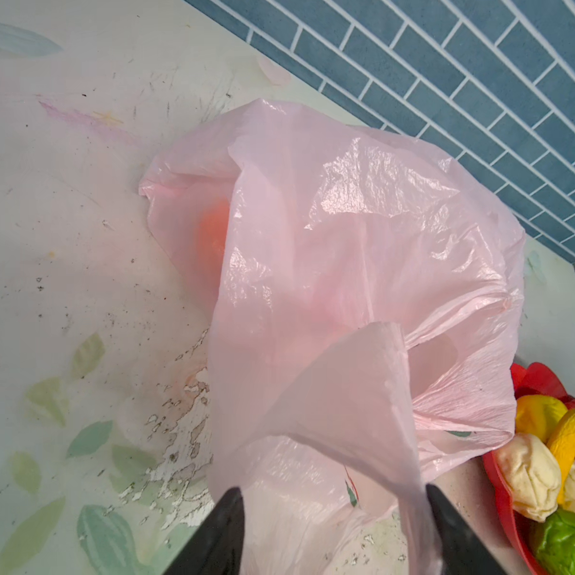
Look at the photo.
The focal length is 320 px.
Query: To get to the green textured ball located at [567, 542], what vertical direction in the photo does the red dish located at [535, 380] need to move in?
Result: Down.
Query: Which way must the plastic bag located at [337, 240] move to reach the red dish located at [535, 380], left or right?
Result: Right.
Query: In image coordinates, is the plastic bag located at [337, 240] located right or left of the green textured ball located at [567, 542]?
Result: Left.
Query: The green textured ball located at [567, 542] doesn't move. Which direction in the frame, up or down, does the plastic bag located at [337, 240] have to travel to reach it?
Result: Down.
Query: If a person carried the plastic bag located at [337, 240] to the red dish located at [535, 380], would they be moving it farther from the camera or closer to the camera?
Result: Farther.
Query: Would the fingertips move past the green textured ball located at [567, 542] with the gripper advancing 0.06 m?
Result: No.
